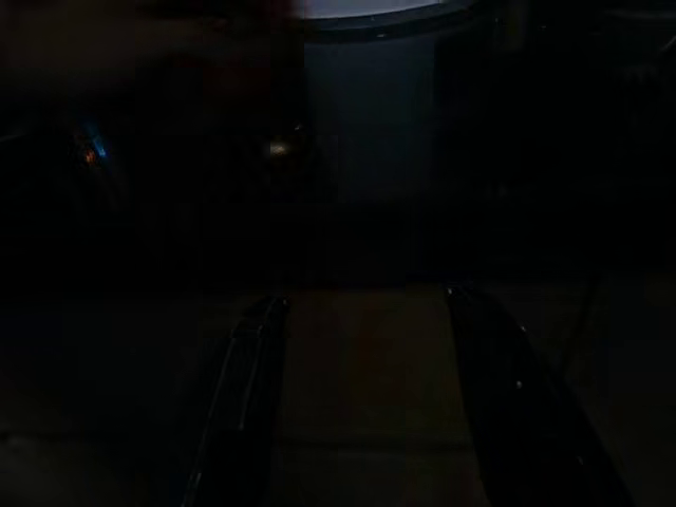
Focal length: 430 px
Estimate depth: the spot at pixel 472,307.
about 4 in

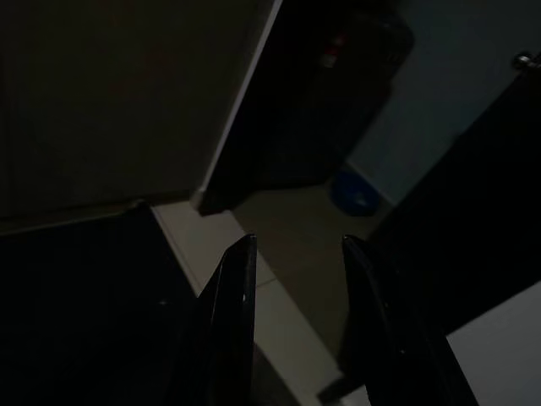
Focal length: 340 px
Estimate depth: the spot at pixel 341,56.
about 42 in

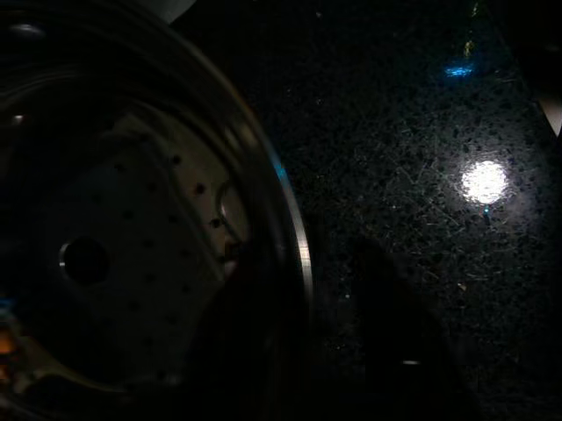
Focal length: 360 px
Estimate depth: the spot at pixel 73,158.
about 6 in

